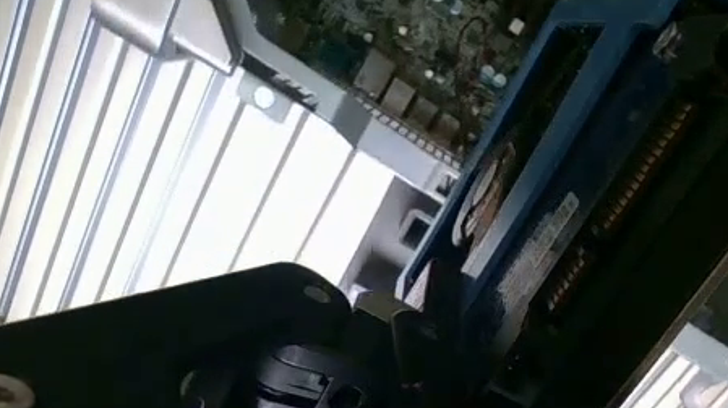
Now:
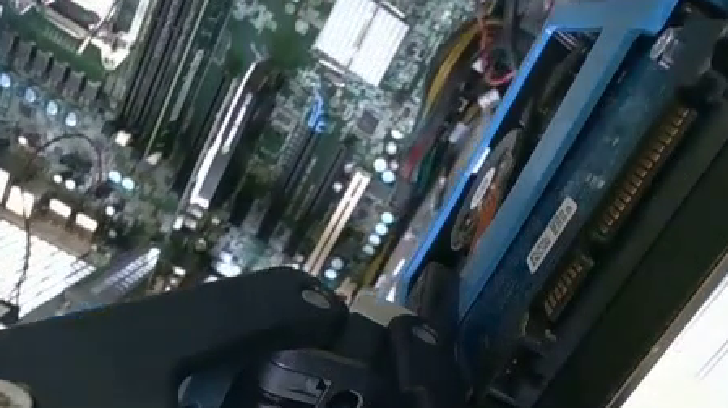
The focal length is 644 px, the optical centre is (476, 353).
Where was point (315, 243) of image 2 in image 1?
hidden
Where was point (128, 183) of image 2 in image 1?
[501, 78]
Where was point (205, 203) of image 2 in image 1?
hidden
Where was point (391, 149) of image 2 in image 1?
out of view
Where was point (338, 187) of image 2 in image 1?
hidden
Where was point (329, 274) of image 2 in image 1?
hidden
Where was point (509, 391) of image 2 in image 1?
moved
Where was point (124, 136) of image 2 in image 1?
[519, 23]
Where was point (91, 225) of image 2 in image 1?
[454, 124]
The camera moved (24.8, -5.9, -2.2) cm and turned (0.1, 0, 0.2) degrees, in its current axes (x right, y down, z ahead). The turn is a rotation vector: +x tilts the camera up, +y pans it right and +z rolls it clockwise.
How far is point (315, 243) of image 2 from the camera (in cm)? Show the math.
Same point in image 1: hidden, so can't triangulate
Estimated depth ~ 45.0 cm
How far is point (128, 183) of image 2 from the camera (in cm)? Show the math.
Same point in image 1: (501, 78)
Lens distortion: small
Without the rotation = (501, 78) rotated by (-0.1, 0, -0.2) degrees = (500, 79)
Disparity in x = 500 - 128 = 372 px
Pixels from centre = 500 - 476 = 24 px
Depth = (focal length * move right - pixels from centre * move ahead) / disparity = (644 * 24.8 - 24 * (-2.2)) / 372 = (15971.2 - (-52.8)) / 372 = 16024 / 372 = 43.1 cm
